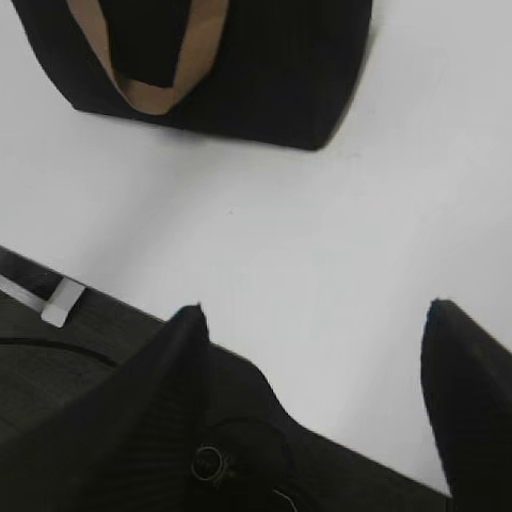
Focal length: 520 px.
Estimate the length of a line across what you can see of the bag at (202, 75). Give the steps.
Physical size: about 26.6 cm
Edges: (47, 75), (361, 75)
Apparent size = 361 - 47 = 314 px
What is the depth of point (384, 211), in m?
0.401
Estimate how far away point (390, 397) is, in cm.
34.1
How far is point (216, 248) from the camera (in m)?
0.402
